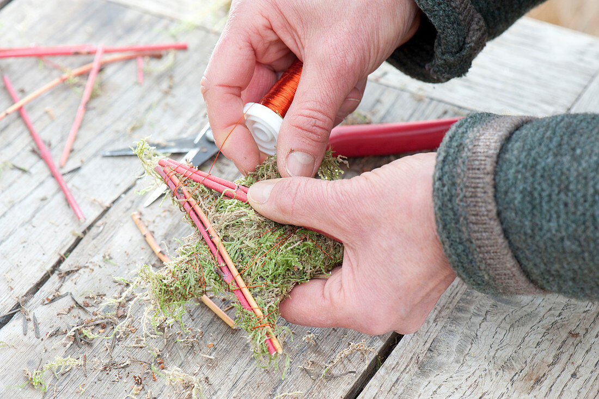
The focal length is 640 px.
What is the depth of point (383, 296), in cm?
30.9
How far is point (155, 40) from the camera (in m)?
0.506
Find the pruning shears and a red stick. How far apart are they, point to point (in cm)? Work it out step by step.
Pruning shears: at (338, 141), depth ≈ 40.8 cm
Red stick: at (211, 247), depth ≈ 33.2 cm
Offset in the image plane ≈ 9.4 cm
Depth offset = 40.8 - 33.2 = 7.6 cm
Distance = √(offset in the image plane² + depth offset²) = √(9.4² + 7.6²) = 12.1 cm
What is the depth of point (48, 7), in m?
0.524
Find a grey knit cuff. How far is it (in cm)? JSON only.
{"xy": [476, 206], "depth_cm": 27.8}
